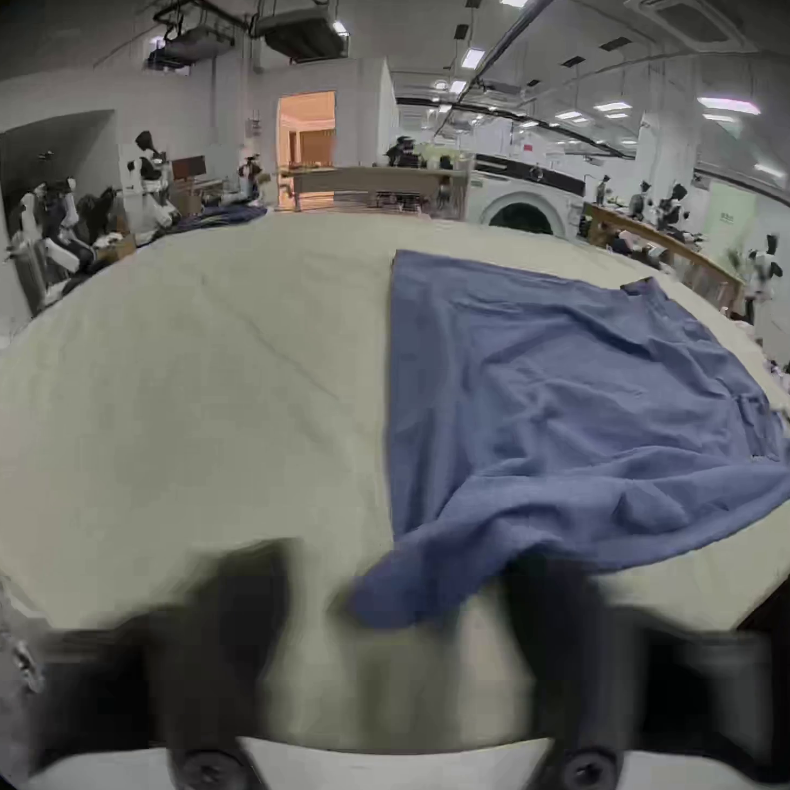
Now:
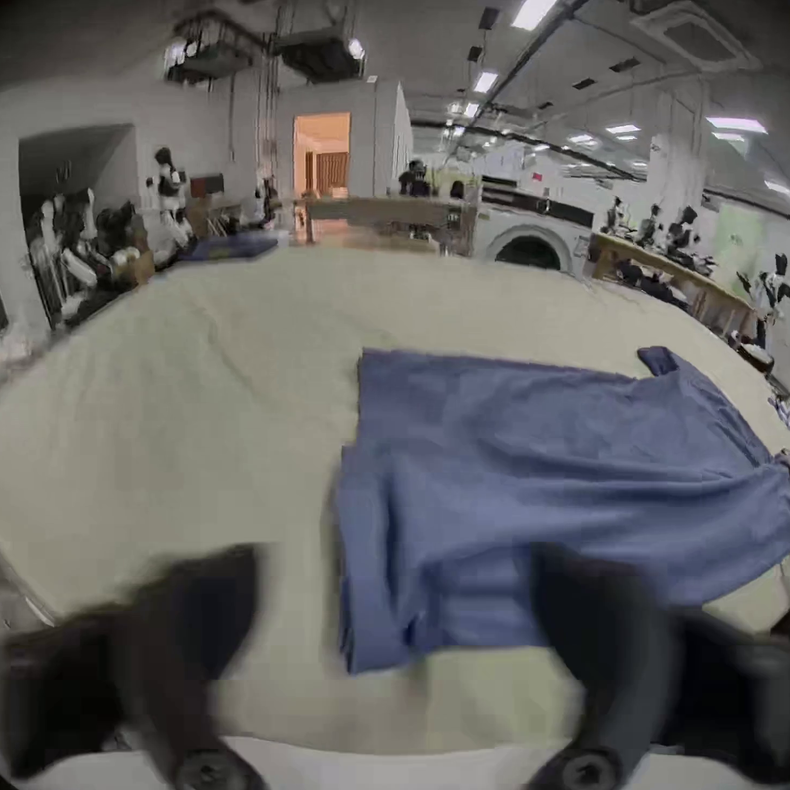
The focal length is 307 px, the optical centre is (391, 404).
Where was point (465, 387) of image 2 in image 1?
[482, 320]
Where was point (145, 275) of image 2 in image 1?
[129, 252]
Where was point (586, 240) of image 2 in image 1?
[578, 209]
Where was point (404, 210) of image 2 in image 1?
[394, 180]
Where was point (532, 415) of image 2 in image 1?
[554, 347]
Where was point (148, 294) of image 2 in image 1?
[133, 261]
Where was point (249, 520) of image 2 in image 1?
[256, 455]
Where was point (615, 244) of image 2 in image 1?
[606, 214]
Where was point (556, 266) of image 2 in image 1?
[549, 232]
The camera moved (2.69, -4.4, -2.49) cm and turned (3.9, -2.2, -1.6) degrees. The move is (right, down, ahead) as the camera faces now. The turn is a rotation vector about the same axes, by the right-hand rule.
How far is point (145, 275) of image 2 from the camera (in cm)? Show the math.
Same point in image 1: (129, 252)
Lens distortion: too large to triangulate
Depth ≈ 210.3 cm
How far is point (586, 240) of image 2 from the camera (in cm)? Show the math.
Same point in image 1: (578, 209)
Lens distortion: too large to triangulate
Depth ≈ 116.8 cm
